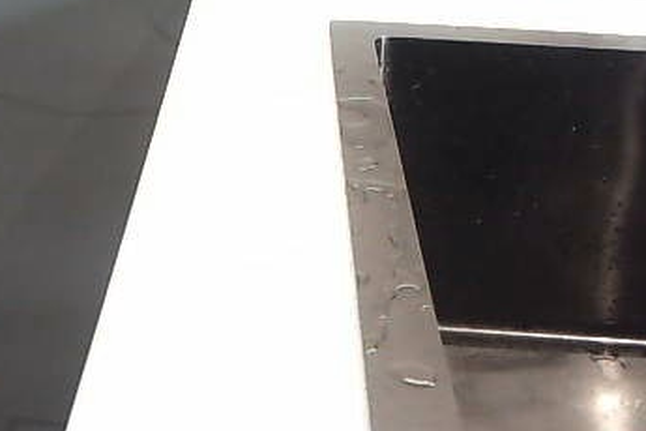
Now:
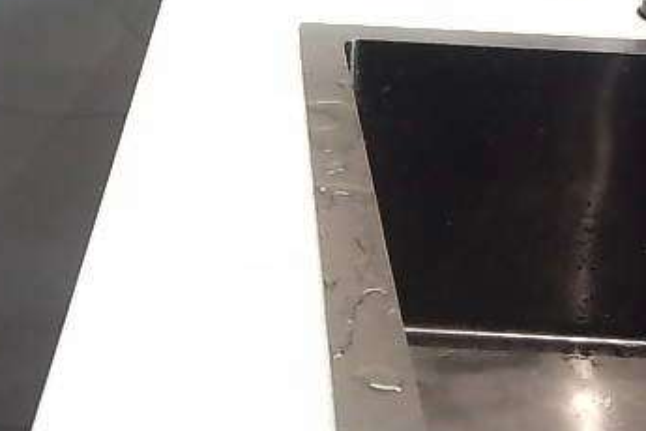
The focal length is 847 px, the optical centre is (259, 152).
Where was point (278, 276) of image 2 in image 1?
[309, 271]
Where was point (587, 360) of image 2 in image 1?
[615, 361]
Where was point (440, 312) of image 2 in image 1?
[469, 311]
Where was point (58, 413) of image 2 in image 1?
[94, 404]
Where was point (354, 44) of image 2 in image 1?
[385, 41]
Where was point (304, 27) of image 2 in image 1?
[334, 24]
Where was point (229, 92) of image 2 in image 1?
[258, 89]
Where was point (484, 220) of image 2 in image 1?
[512, 219]
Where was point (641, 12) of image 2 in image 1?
out of view
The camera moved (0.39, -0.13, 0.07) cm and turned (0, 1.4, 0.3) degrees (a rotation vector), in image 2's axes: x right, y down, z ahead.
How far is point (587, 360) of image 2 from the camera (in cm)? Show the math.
In image 1: (615, 361)
Lens distortion: small
Without the rotation = (615, 361) rotated by (0, -1.4, -0.3) degrees = (592, 357)
Shift in x = 592 - 587 = 5 px, too small to triangulate
Estimated depth ~ 56.5 cm
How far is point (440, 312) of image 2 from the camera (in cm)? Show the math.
In image 1: (469, 311)
Lens distortion: small
Without the rotation = (469, 311) rotated by (0, -1.4, -0.3) degrees = (448, 309)
Shift in x = 448 - 440 = 8 px, too small to triangulate
Estimated depth ~ 56.3 cm
